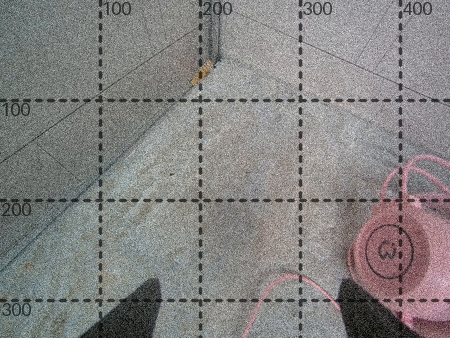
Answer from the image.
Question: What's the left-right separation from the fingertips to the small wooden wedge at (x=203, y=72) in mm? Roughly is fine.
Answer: left by 95

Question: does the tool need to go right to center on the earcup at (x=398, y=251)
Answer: yes

